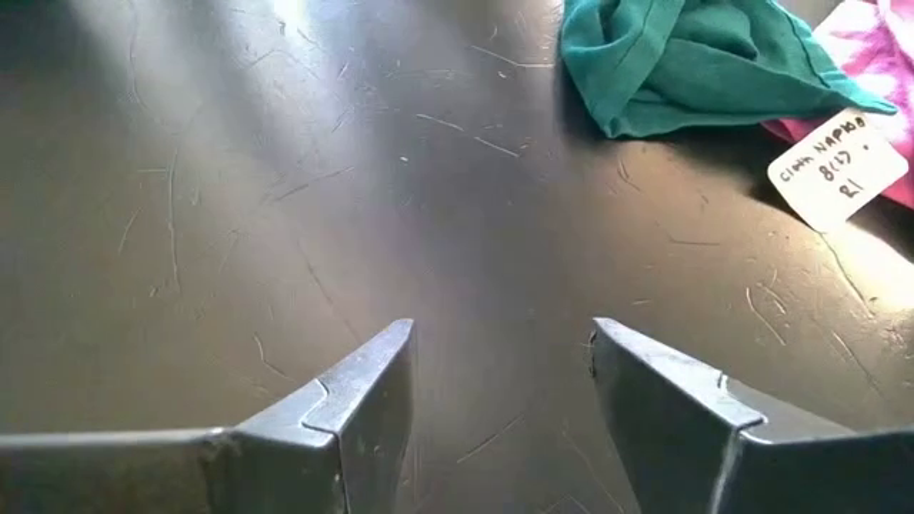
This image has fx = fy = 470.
Operator: How far do I need to slide sideways to line up with the magenta towel near column 864, row 34 (cm)? Return JSON. Count right as positive.
Robot: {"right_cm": 18.7}
Operator: If I want the fingers aimed exactly at the teal towel near column 680, row 63, how do I shift them without going forward (cm)? Return JSON. Positive means right and up.
Robot: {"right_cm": 7.9, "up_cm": 6.4}
Operator: Seen from my wrist camera, is the magenta towel near column 864, row 34 above or below my line, and how far (cm)? Return JSON. Count up as positive.
Robot: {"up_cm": 7.9}
Operator: how much further does the gripper need to advance to be level with the magenta towel near column 864, row 34
In cm, please. Return JSON.
Robot: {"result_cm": 15.7}
Operator: How far ahead along the tool axis is the teal towel near column 680, row 63 from the TCP (cm)? Return JSON.
Robot: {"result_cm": 11.4}
